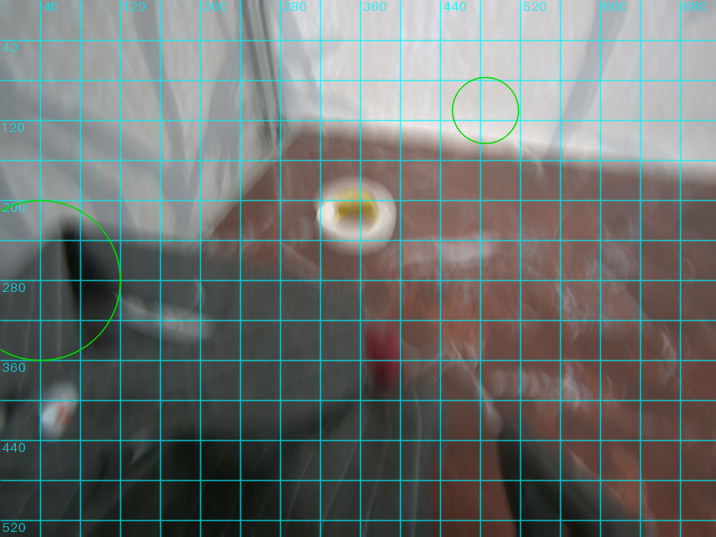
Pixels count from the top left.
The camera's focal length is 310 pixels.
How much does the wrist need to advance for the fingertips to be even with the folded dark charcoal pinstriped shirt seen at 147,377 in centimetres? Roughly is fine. 1 cm
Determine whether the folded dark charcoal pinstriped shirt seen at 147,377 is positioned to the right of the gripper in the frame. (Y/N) N
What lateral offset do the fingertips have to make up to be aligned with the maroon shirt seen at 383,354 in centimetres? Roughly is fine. right 2 cm
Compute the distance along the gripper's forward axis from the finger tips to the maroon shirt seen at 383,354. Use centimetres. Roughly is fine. 6 cm
